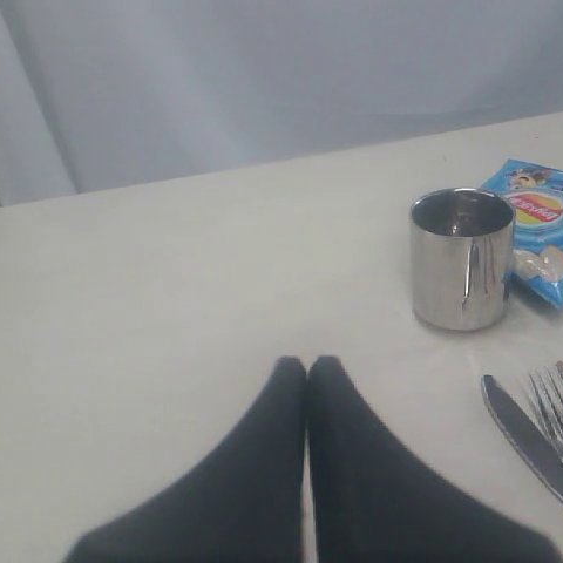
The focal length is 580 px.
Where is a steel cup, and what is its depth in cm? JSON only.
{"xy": [462, 258], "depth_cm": 34.2}
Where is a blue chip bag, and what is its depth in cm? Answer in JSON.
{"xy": [558, 223], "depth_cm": 40.4}
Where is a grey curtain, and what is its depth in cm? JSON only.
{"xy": [290, 70], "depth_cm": 88.7}
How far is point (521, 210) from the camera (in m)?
0.42
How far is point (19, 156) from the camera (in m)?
0.96
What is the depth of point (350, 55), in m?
0.89
